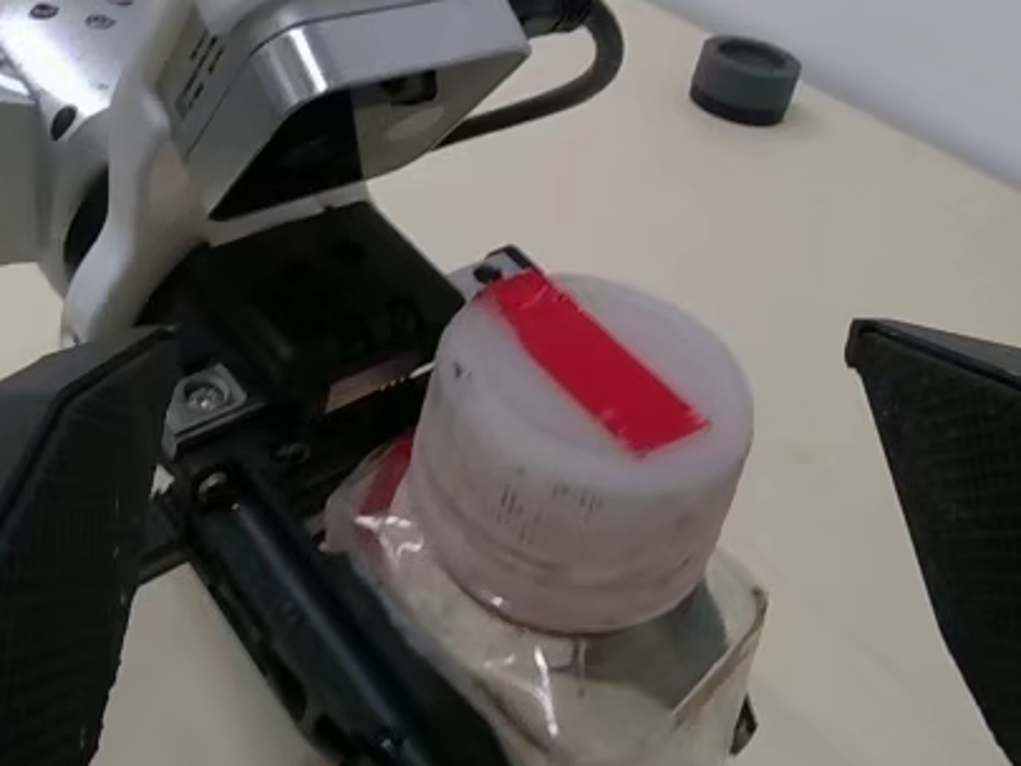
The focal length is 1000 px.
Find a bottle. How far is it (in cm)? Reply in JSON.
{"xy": [535, 537], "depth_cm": 11.8}
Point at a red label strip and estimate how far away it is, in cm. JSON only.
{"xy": [573, 348], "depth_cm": 13.1}
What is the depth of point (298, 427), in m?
0.161
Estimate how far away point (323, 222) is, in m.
0.187
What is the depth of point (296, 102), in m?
0.120
